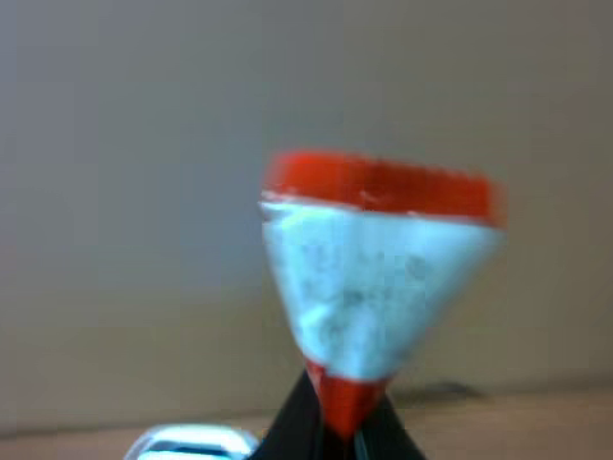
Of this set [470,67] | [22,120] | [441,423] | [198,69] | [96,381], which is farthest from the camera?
[96,381]

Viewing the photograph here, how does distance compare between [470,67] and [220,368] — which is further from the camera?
[220,368]

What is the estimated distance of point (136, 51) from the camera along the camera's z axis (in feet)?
0.520

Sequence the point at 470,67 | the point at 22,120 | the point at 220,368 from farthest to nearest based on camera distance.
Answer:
the point at 220,368, the point at 22,120, the point at 470,67

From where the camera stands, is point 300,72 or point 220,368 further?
point 220,368

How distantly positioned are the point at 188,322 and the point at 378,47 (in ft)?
0.653

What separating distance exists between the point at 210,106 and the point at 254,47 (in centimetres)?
3.1

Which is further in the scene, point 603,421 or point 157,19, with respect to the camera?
point 603,421

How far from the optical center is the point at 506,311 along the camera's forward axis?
20.1cm

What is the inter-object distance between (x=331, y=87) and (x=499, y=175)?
0.242 ft

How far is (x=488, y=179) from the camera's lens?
159 millimetres

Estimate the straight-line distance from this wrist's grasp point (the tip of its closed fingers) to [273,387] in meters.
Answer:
0.218

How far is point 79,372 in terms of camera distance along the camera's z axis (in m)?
0.338

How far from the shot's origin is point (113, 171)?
0.199 m

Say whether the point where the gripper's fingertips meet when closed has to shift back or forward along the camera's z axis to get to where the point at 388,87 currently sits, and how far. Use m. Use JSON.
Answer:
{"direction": "forward", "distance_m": 0.051}

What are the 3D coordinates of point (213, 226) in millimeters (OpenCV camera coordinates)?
(-45, -2, 208)

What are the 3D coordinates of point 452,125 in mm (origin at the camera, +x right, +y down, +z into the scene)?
(54, -39, 149)

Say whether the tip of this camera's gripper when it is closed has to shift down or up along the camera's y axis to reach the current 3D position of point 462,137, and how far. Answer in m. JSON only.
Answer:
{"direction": "up", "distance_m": 0.069}

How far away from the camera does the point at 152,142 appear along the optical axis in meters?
0.183

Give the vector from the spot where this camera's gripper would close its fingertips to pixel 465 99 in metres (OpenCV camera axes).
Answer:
(0.049, -0.081, 0.047)

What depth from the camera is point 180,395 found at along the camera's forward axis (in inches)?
13.00

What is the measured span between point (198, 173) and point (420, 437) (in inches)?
8.01

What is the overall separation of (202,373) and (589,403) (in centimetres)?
24.6

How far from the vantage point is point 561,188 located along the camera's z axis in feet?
0.505

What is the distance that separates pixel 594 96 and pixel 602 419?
0.177 metres

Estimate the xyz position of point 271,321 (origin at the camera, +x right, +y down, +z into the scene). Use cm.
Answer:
(-2.0, 5.4, 24.7)

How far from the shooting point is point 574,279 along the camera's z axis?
0.589 feet
